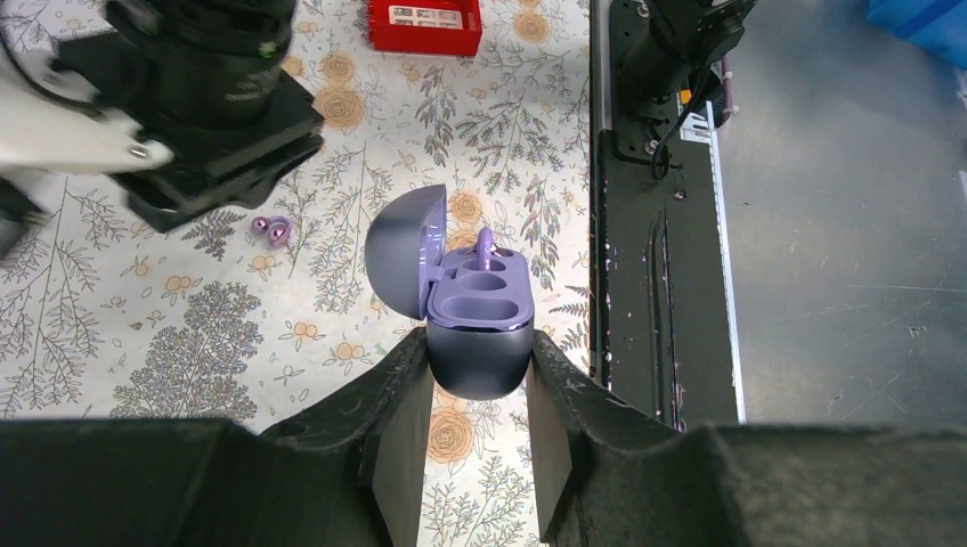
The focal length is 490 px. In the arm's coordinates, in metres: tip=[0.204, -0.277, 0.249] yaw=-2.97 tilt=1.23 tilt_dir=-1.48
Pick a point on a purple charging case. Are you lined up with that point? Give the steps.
Purple charging case: pixel (431, 284)
Where the gripper would land, going straight down: (478, 340)
Error right in the picture ≈ -0.018 m
Error up in the picture ≈ 0.008 m
Picture right, in the arm's axes = (cos(yaw), sin(yaw)) = (cos(-2.97), sin(-2.97)) = (-0.985, -0.171)
Picture up, in the arm's axes = (-sin(yaw), cos(yaw)) = (0.171, -0.985)
Move = error right × picture right + error up × picture up = -0.018 × (-0.985, -0.171) + 0.008 × (0.171, -0.985) = (0.019, -0.005) m
Goal = tip + move = (0.204, -0.277) + (0.019, -0.005) = (0.223, -0.282) m
Distance to move = √(0.019² + (-0.005)²) = 0.01965 m
Lined up (within 0.02 m)? 0.01965 < 0.02, so yes
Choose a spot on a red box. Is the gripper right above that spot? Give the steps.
Red box: pixel (397, 39)
Where the gripper would land, going straight down: (478, 340)
Error right in the picture ≈ -0.036 m
Error up in the picture ≈ 0.323 m
Picture right, in the arm's axes = (cos(yaw), sin(yaw)) = (cos(-2.97), sin(-2.97)) = (-0.985, -0.171)
Picture up, in the arm's axes = (-sin(yaw), cos(yaw)) = (0.171, -0.985)
Move = error right × picture right + error up × picture up = -0.036 × (-0.985, -0.171) + 0.323 × (0.171, -0.985) = (0.091, -0.312) m
Goal = tip + move = (0.204, -0.277) + (0.091, -0.312) = (0.295, -0.589) m
Distance to move = √(0.091² + (-0.312)²) = 0.325 m
Lined up (within 0.02 m)? 0.325 ≥ 0.02, so no
